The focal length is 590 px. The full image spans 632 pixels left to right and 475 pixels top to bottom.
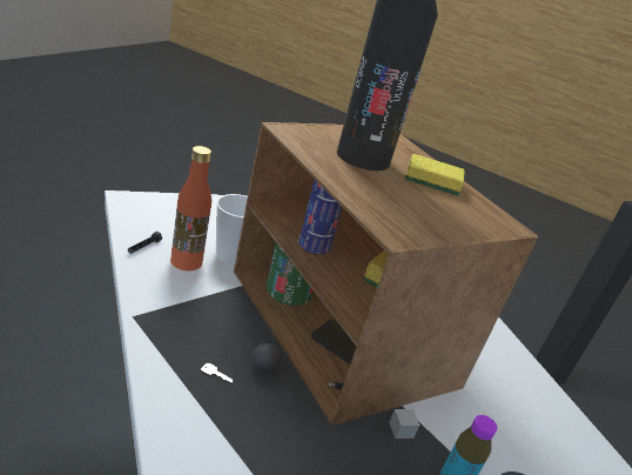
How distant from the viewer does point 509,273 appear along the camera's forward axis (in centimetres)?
85.7

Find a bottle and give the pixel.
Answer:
(466, 459)

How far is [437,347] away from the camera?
2.875 ft

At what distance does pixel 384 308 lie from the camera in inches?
29.90

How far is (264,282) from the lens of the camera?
3.649 ft

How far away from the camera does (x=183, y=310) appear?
99.9 cm

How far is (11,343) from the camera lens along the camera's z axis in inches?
67.22

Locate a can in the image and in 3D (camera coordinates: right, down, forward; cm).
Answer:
(320, 221), at (0.6, -2.4, 91.5)

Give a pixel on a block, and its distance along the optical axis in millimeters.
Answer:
(404, 423), 850 millimeters

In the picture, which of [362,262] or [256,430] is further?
[362,262]

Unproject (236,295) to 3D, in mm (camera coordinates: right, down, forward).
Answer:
(-143, 105, 1068)

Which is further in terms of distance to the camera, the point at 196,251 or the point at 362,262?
the point at 196,251

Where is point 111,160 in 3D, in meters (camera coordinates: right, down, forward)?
(-0.969, -0.362, 2.809)

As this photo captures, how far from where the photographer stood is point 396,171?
93.2 cm

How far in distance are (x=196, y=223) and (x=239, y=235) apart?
0.09 metres

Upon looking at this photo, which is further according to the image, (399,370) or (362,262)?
(362,262)

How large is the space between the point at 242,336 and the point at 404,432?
0.30 meters

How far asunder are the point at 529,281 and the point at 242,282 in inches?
78.47

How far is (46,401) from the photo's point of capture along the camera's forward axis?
1565mm

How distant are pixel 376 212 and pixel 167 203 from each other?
643mm
